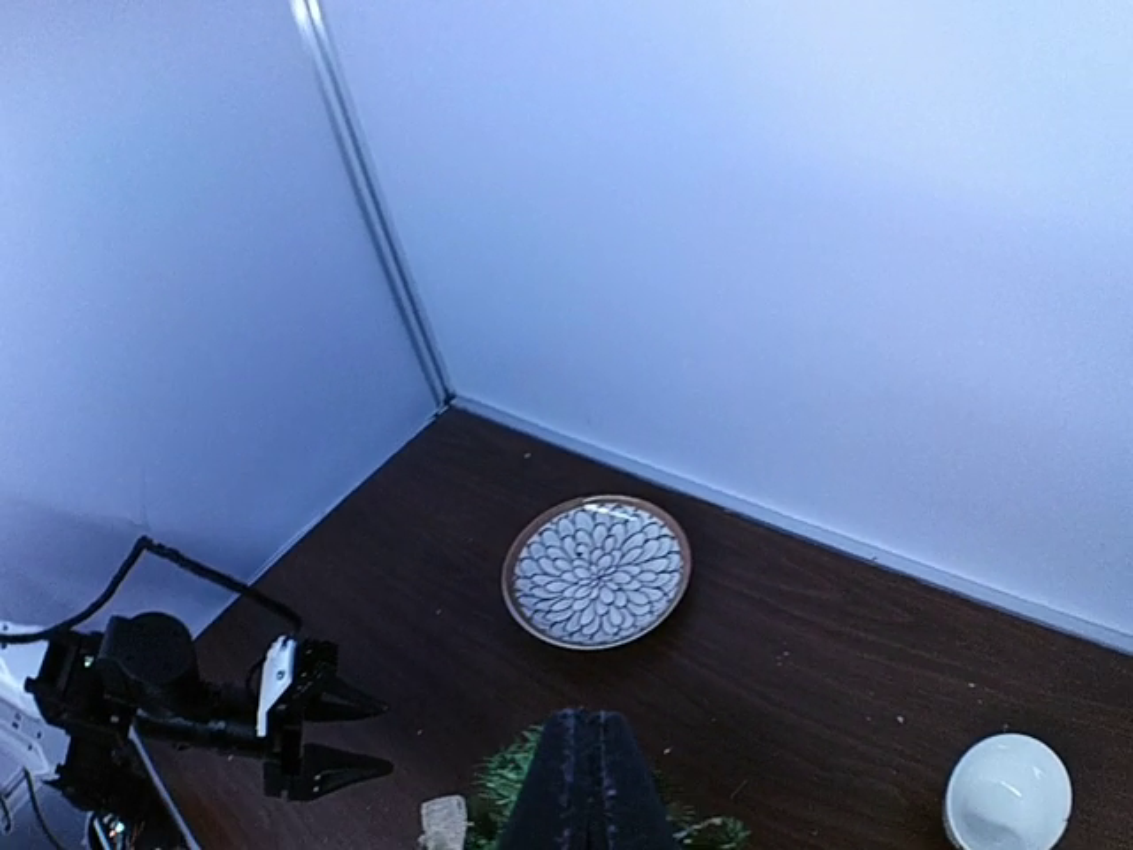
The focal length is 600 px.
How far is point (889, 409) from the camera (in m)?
0.522
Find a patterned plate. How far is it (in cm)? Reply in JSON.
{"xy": [595, 571], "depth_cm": 66.4}
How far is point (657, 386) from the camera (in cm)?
70.5
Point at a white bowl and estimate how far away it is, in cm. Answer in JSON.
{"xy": [1009, 795], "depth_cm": 35.2}
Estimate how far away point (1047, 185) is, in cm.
31.5
